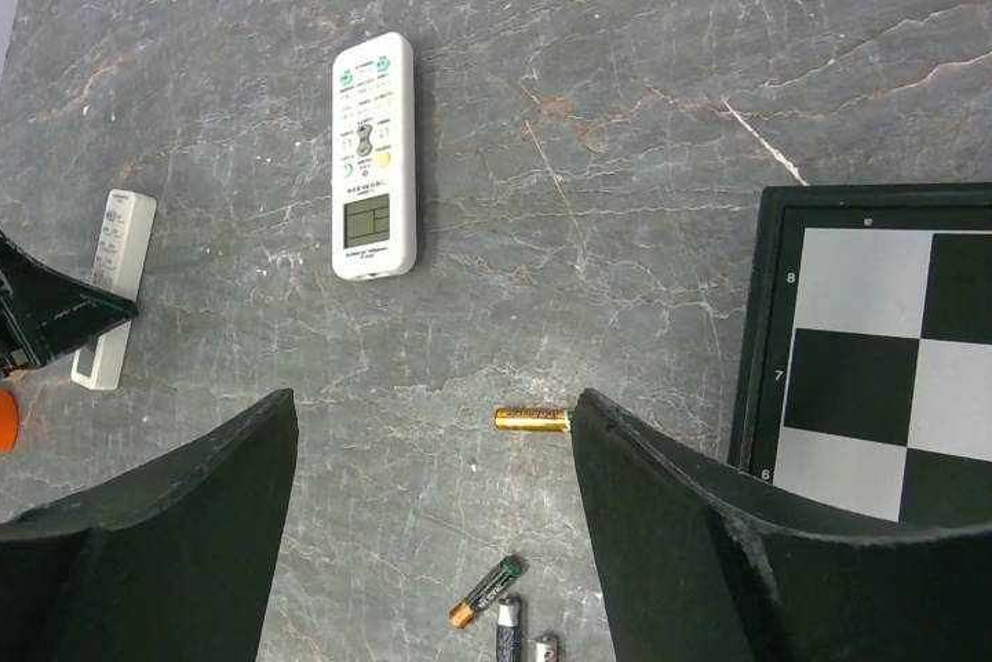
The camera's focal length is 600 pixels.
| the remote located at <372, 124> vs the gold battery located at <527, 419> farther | The remote |
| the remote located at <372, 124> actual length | 13.2 centimeters |
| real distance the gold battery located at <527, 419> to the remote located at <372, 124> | 17.4 centimeters |
